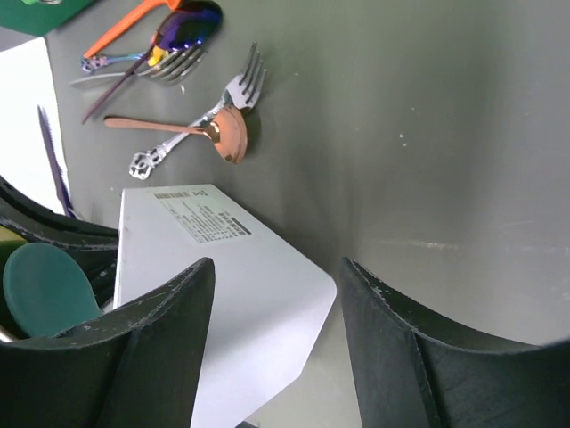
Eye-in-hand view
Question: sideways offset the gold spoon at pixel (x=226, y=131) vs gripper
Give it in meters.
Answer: 0.034 m to the left.

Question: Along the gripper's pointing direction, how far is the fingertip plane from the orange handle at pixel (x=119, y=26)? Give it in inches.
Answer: 9.4 in.

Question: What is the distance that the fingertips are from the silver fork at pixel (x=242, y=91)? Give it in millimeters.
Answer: 144 mm.

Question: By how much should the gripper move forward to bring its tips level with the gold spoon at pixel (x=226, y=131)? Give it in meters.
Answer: 0.110 m.

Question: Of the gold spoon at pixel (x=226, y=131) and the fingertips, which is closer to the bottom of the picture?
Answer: The fingertips.

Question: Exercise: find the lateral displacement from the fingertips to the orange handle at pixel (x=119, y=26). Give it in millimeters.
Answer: 139 mm to the left.

